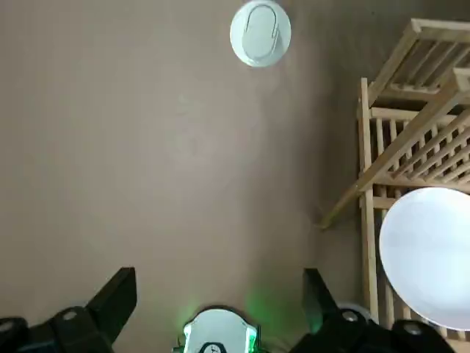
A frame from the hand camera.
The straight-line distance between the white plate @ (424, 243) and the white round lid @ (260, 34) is 35.6 centimeters.
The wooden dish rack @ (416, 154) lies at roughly 36.6 centimeters from the camera.
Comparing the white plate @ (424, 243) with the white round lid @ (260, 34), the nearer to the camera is the white round lid.
